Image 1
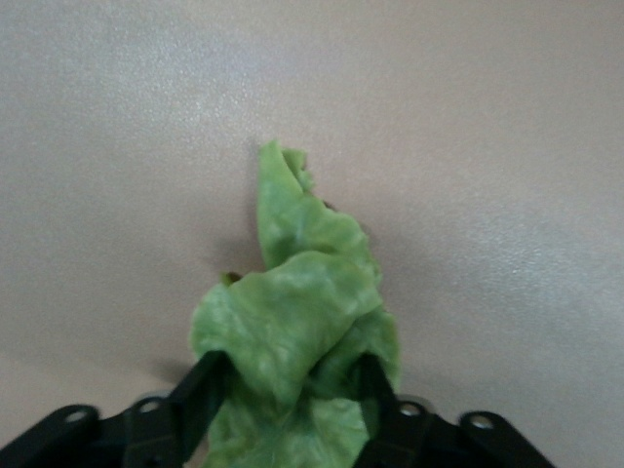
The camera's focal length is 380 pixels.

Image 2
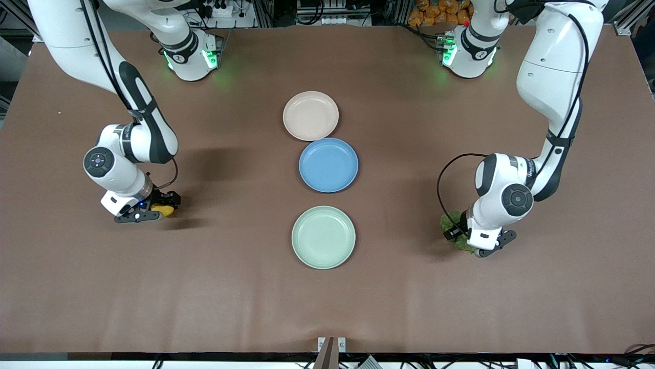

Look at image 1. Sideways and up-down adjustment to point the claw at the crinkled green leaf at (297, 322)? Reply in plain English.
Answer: The move is 0.5 cm right and 3.9 cm up.
